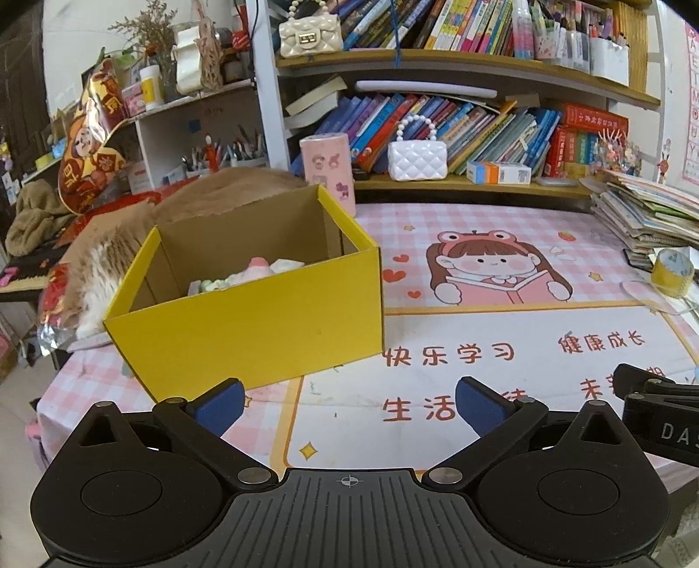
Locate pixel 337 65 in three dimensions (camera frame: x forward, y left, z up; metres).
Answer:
(0.581, 0.032, 0.517)

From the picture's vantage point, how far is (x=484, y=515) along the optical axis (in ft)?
0.15

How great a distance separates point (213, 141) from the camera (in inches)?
33.85

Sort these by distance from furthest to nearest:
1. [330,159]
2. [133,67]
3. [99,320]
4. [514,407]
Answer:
1. [133,67]
2. [330,159]
3. [99,320]
4. [514,407]

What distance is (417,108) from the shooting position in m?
0.60

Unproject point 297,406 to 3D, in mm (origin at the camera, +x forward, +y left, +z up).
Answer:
(274, 48, -92)

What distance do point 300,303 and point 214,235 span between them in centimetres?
22.0

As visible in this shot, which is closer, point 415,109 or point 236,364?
point 236,364

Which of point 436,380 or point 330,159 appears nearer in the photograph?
point 436,380

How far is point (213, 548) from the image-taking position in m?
0.04

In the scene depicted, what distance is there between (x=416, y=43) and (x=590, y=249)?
1.731ft

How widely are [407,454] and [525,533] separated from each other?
205mm

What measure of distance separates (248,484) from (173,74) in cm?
92.6

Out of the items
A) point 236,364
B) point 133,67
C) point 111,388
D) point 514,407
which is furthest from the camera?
point 133,67

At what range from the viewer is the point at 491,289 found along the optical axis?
0.39m

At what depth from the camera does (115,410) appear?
0.08 m

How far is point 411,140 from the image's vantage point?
62.3 centimetres

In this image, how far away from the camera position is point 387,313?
1.203ft

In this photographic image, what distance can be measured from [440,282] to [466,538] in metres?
0.38

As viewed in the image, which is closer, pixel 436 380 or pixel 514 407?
pixel 514 407

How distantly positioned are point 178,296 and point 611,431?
0.47 m

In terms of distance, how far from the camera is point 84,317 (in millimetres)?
364

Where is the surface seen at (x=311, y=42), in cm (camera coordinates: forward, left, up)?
(46.9, 7.6, 48.8)
